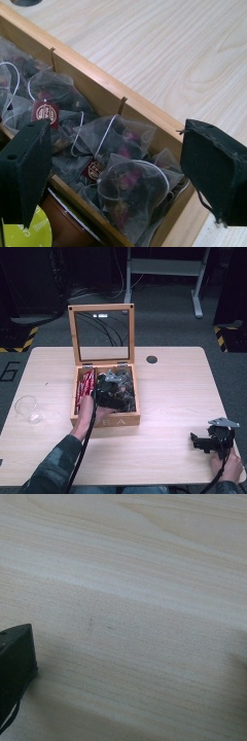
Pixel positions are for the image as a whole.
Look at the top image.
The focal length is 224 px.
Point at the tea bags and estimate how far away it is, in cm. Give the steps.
Pixel: (127, 180)
Endpoints: (100, 178), (154, 210)
Apparent size = sqrt((154 - 100)^2 + (210 - 178)^2) = 63 px
Physical size ≈ 3.8 cm
Depth = focal length * physical size / apparent size = 224 * 3.8 / 63 = 13.5 cm
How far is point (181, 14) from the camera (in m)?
0.326
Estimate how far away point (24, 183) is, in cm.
6.9
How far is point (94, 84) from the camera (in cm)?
16.6
